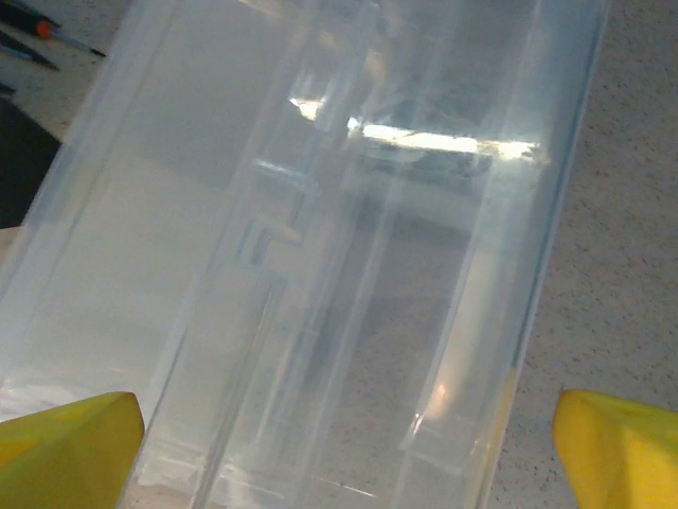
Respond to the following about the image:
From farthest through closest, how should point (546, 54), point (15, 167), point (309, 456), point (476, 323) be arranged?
point (546, 54)
point (476, 323)
point (309, 456)
point (15, 167)

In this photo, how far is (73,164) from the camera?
29.5 centimetres

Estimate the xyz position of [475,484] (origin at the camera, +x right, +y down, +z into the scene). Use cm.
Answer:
(9.2, 15.3, 28.0)

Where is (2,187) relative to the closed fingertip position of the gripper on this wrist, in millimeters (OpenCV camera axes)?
(-148, -66, 85)

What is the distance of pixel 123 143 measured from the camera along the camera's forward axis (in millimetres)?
300

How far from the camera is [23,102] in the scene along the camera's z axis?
0.30m

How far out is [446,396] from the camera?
0.934ft

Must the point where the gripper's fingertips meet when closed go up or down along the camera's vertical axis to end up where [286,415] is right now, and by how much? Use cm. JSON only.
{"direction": "down", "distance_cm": 6.9}

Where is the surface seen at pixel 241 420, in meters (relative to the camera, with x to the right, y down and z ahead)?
(-0.066, 0.106, 0.272)

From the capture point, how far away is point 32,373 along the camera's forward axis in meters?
0.27

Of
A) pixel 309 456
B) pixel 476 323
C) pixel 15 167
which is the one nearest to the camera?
pixel 15 167

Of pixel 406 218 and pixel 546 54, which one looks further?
pixel 546 54

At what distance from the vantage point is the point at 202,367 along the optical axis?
275 millimetres

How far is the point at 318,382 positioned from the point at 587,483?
21.1 centimetres

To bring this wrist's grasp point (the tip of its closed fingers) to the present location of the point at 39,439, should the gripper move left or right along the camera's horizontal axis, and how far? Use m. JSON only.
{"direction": "left", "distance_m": 0.052}

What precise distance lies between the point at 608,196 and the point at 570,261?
0.06 metres

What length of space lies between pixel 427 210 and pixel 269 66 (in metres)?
0.16

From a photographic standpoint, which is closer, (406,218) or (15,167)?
(15,167)

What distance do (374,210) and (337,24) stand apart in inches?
6.17

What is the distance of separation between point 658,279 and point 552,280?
86 millimetres

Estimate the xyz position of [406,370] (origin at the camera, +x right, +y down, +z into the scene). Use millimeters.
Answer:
(45, 77, 286)

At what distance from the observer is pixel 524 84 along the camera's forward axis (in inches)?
13.02

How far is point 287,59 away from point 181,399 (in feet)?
0.85

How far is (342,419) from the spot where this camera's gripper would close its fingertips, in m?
0.20

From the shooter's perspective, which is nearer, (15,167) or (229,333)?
(15,167)

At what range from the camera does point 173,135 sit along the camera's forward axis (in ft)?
0.99

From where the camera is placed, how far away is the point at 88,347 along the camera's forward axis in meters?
0.27
